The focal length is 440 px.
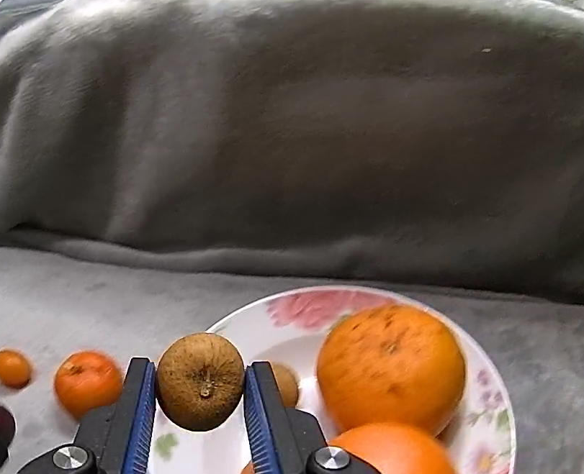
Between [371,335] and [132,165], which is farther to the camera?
[132,165]

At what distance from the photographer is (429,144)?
0.252m

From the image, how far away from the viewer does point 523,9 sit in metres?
0.201

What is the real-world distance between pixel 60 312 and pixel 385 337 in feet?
0.768

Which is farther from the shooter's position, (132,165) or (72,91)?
(132,165)

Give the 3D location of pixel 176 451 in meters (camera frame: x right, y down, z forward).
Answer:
(-0.051, 0.102, 0.187)

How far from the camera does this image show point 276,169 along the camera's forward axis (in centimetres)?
27.6

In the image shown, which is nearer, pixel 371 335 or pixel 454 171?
pixel 371 335

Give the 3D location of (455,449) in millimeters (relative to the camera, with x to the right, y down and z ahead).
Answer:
(88, 104, 196)

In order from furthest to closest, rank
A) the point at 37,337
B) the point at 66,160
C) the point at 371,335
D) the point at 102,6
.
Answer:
the point at 66,160 → the point at 37,337 → the point at 102,6 → the point at 371,335

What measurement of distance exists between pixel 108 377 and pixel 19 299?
14.4 cm

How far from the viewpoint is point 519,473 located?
0.626 ft

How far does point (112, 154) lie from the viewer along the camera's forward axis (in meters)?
0.301

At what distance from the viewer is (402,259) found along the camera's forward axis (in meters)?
0.308

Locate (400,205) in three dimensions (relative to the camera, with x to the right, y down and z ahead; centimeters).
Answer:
(7.1, -2.1, 28.3)

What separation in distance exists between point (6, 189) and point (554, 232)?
415mm

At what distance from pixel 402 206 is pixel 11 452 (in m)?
0.287

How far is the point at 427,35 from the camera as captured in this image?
217 mm

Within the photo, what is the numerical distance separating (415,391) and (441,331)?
0.109 ft

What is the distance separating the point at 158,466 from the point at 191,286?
15.5 centimetres

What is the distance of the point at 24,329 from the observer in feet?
0.912

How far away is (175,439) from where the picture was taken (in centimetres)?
19.1

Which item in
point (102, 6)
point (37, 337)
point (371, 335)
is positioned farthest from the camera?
point (37, 337)
